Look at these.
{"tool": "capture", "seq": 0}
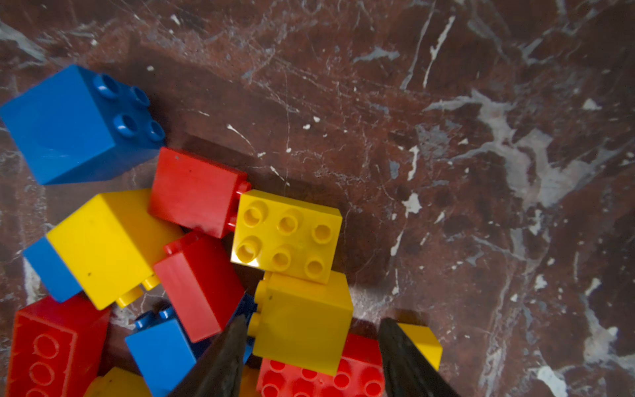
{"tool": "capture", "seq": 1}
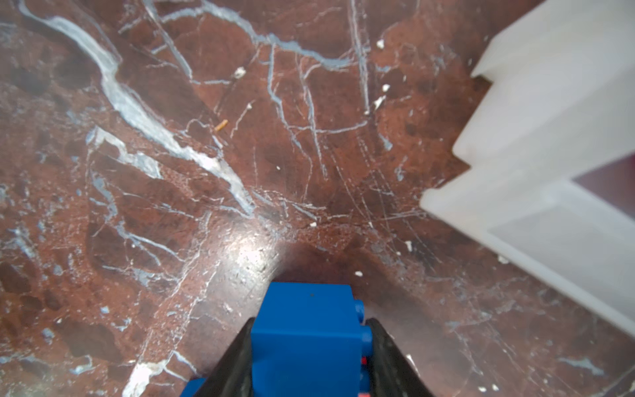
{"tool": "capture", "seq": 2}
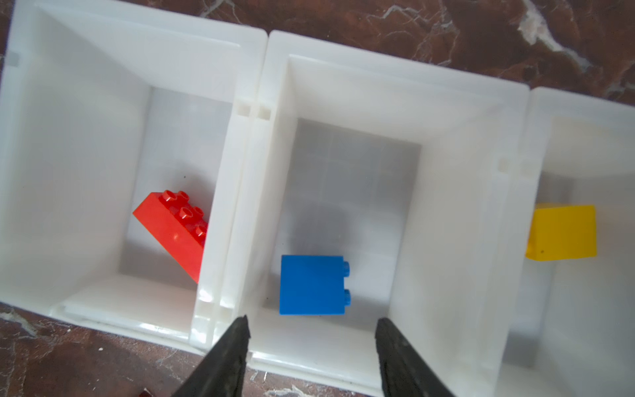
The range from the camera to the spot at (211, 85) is 0.152 meters.
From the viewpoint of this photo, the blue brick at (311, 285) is 0.146 meters away.
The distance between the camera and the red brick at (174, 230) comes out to 0.150 meters.
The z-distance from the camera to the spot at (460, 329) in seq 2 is 0.102 meters.
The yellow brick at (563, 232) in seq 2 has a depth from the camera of 0.144 meters.
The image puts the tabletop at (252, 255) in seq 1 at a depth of 0.107 meters.
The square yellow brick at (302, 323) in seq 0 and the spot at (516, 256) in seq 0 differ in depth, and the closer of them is the square yellow brick at (302, 323) in seq 0.
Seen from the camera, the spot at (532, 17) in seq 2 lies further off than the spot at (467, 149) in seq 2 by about 0.058 meters.
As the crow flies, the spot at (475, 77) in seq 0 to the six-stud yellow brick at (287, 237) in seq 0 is 0.117 meters.
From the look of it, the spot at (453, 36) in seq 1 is 0.087 meters from the camera.
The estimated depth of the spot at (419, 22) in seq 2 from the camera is 0.179 meters.
